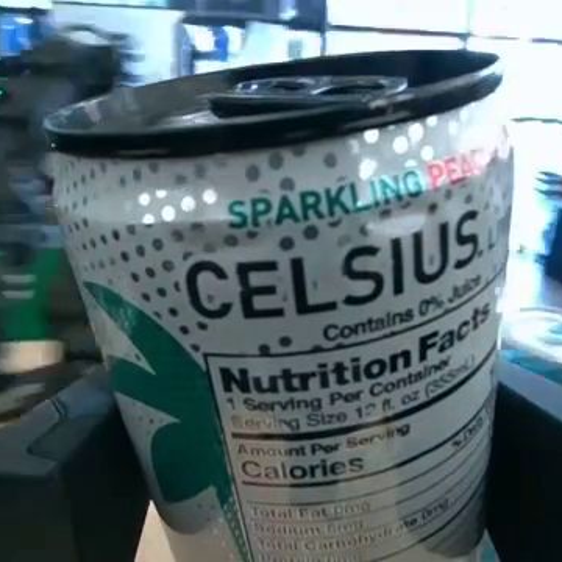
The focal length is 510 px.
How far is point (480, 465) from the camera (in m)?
0.07
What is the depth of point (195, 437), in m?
0.06
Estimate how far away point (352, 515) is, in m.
0.07
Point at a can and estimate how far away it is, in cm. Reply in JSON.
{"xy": [286, 192], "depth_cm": 4.9}
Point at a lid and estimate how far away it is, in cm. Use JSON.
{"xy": [178, 110], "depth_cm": 8.7}
